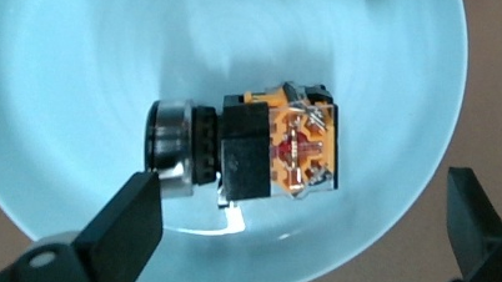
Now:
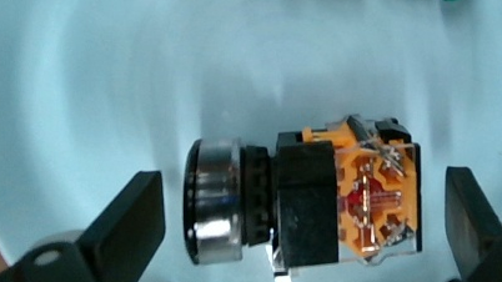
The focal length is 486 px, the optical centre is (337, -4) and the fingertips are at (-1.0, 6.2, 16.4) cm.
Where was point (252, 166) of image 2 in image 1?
[202, 121]
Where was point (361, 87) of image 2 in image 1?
[295, 59]
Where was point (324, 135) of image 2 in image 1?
[261, 97]
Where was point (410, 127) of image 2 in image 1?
[334, 92]
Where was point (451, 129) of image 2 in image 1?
[369, 94]
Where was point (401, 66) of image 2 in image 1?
[329, 42]
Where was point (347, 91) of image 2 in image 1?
[283, 62]
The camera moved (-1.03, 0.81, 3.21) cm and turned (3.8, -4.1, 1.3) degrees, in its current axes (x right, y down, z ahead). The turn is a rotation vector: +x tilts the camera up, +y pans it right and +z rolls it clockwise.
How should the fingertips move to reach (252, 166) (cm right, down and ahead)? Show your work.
Match in image 1: (202, 121)
Lens distortion: small, but the parallax is too slight for a reliable depth
Depth by eye: about 14.1 cm
Right of the camera = (x - centre x) * depth / focal length = (252 - 337) * 14.1 / 486 = -2.5 cm
Down from the camera = (y - centre y) * depth / focal length = (166 - (-4)) * 14.1 / 486 = 4.9 cm
From the fingertips = (right, down, depth) - fingertips = (-2.5, 4.9, 14.1) - (-1.0, 6.2, 16.4) = (-1.5, -1.3, -2.3) cm
Would the fingertips close on that exact spot? maybe
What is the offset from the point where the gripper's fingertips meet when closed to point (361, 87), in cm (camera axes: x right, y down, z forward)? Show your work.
Match in image 1: (295, 59)
Lens distortion: small
Corrected for the turn = (295, 59) rotated by (-3.8, 4.1, -1.3) degrees = (331, 92)
Shift in x = 331 - 361 = -30 px
Pixels from centre = 331 - 337 = -6 px
Depth = (focal length * move right - pixels from centre * move ahead) / shift = (486 * (-1.03) - (-6) * 3.21) / (-30) = (-500.58 - (-19.26)) / (-30) = -481.32 / (-30) = 16.0 cm
Right of the camera = (x - centre x) * depth / focal length = (361 - 337) * 16.0 / 486 = 0.8 cm
Down from the camera = (y - centre y) * depth / focal length = (87 - (-4)) * 16.0 / 486 = 3.0 cm
From the fingertips = (right, down, depth) - fingertips = (0.8, 3.0, 16.0) - (-1.0, 6.2, 16.4) = (1.8, -3.2, -0.4) cm
Would the fingertips close on that exact spot? no
